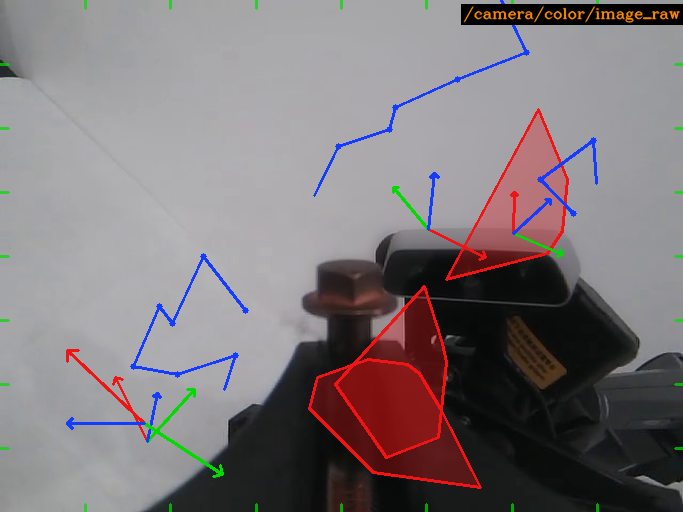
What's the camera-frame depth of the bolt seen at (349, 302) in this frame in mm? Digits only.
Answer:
106
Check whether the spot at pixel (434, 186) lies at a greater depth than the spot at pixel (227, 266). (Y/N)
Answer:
N
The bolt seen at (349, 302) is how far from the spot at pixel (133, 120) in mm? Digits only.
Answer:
642
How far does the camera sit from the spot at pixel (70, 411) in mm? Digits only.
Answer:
421
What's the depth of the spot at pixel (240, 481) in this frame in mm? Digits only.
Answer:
67
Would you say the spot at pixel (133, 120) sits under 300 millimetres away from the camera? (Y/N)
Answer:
N
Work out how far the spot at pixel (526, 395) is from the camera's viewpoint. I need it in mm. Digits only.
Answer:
200
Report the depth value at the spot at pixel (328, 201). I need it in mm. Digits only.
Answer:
643
